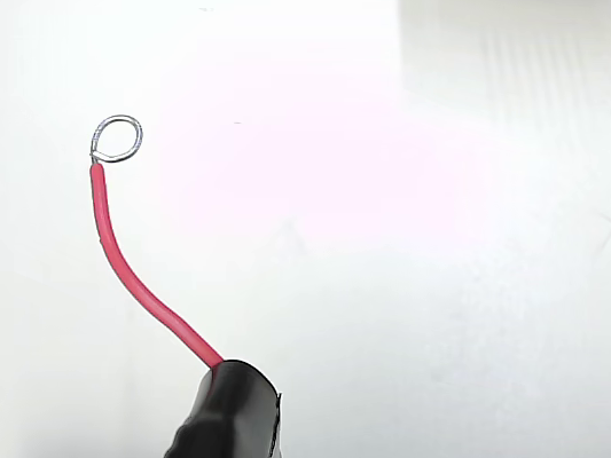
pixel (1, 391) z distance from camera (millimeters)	241
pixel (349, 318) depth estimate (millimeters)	246
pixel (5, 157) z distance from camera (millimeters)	279
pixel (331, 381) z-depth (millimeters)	238
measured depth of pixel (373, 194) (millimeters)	263
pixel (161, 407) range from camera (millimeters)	237
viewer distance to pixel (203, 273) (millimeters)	255
